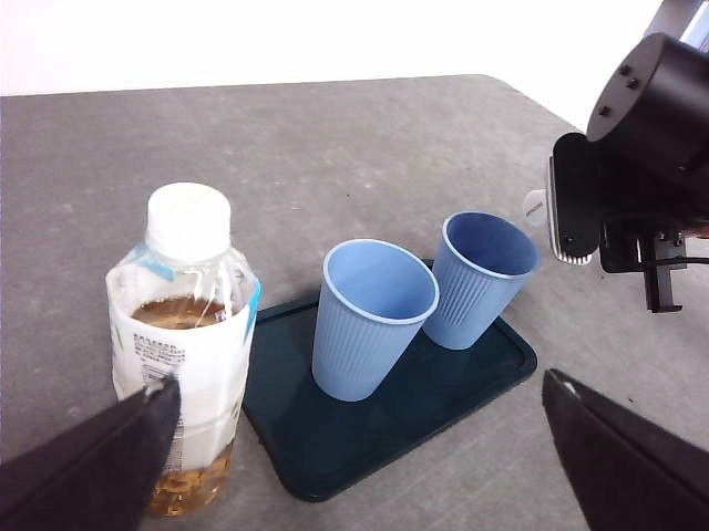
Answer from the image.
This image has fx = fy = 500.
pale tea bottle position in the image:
<183, 344>
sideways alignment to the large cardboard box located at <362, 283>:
no large cardboard box in view
